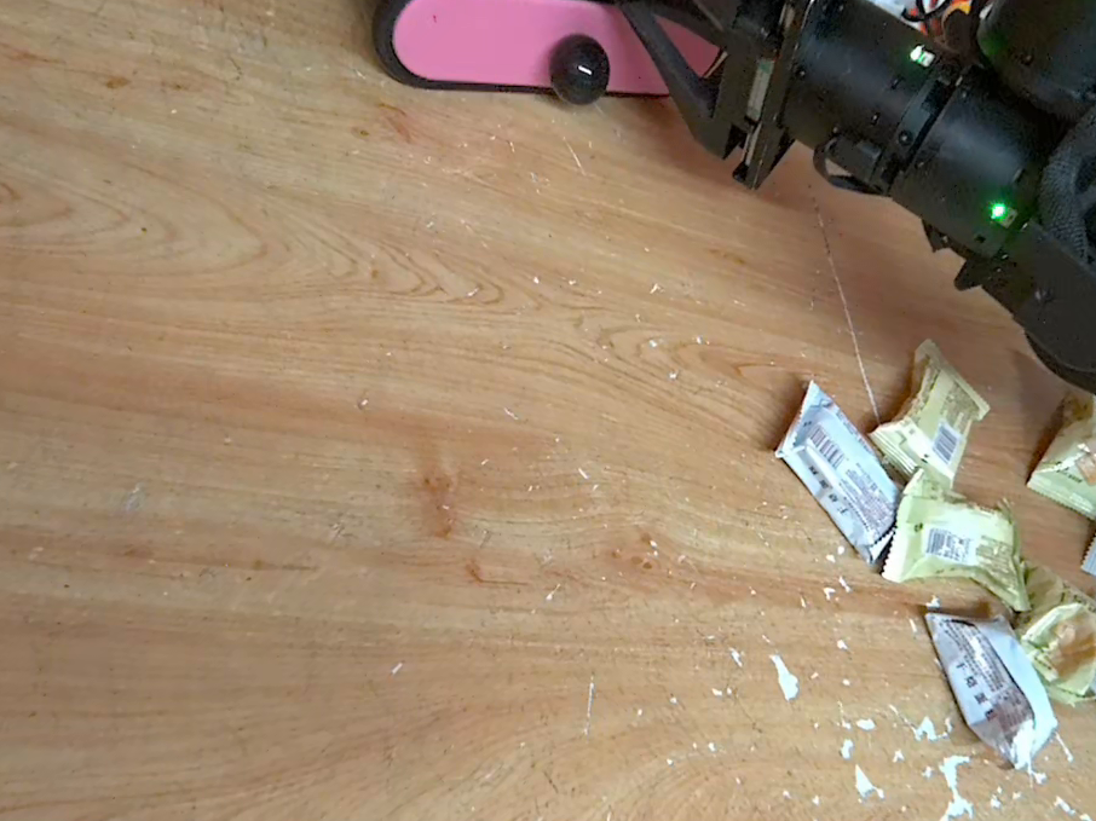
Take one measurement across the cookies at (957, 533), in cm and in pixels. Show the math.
Actual size: about 6.4 cm
Endpoints: (897, 518), (1019, 549)
Apparent size = sqrt((1019 - 897)^2 + (549 - 518)^2) = 126 px
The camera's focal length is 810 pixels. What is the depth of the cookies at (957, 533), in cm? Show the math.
Distance = focal length * actual size / apparent size = 810 * 6.4 / 126 = 41.1 cm
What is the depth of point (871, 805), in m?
0.343
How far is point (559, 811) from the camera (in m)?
0.289
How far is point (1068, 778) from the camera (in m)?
0.394
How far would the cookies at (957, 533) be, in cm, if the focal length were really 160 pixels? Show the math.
Distance = focal length * actual size / apparent size = 160 * 6.4 / 126 = 8.1 cm
